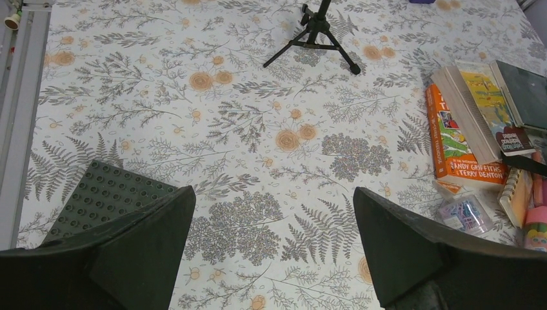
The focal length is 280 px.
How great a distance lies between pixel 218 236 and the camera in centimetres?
39.3

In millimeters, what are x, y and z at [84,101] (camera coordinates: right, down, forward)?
(-299, -88, 431)

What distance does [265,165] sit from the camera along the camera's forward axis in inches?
17.52

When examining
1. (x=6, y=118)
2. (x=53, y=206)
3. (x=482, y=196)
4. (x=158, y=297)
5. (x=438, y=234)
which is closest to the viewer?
(x=438, y=234)

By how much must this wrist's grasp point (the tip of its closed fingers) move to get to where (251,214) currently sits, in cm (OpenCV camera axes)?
(-3.3, 6.4, 26.3)

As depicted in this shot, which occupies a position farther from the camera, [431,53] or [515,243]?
[431,53]

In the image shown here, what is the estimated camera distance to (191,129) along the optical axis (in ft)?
1.460

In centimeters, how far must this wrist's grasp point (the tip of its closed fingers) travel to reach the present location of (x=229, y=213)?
27.3

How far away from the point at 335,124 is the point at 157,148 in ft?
0.986

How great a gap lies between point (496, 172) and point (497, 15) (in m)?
0.491

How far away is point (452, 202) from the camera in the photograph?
440 millimetres

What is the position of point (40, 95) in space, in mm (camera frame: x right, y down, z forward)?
(-360, -96, 422)

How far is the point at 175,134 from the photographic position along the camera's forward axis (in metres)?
0.437

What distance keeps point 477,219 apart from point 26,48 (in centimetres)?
77.4

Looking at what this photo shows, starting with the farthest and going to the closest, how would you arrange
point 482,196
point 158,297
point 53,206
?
point 482,196 > point 53,206 > point 158,297

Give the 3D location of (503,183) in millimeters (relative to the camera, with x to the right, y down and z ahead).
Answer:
(403, 44, 484)

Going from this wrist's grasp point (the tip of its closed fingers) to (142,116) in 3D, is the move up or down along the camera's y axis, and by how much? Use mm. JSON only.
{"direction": "up", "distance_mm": 85}

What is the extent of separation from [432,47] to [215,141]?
536 millimetres

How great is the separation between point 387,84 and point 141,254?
56.8 centimetres

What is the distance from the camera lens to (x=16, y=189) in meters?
0.372

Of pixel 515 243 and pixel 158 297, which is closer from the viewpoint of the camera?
pixel 158 297

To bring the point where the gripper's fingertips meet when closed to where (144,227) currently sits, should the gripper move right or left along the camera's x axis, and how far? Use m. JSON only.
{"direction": "left", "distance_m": 0.043}

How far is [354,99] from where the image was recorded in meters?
0.528

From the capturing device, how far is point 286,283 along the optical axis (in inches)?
15.19

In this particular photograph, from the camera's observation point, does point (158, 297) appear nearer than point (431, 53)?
Yes

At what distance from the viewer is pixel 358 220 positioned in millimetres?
140

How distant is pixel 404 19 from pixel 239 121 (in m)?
0.481
